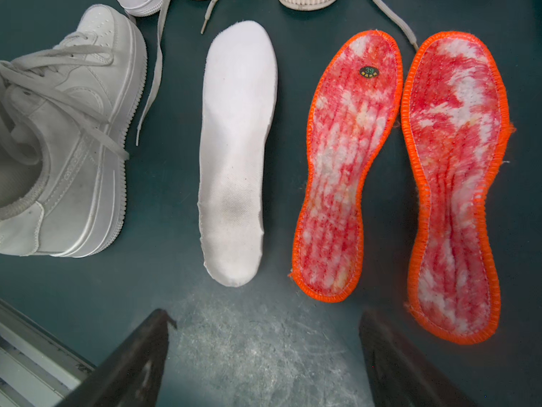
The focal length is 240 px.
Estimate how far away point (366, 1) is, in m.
0.261
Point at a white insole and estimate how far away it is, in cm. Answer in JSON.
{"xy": [236, 149], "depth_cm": 23.4}
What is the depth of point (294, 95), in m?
0.256
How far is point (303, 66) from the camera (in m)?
0.261
